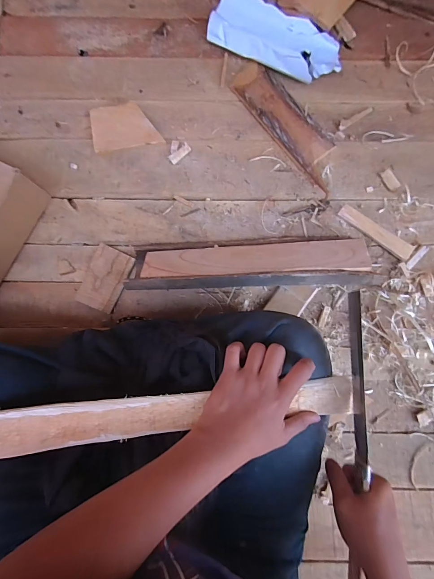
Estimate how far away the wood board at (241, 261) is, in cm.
53.2
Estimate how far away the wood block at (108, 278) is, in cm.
58.0
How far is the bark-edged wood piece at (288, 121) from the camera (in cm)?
61.9
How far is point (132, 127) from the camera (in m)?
0.618
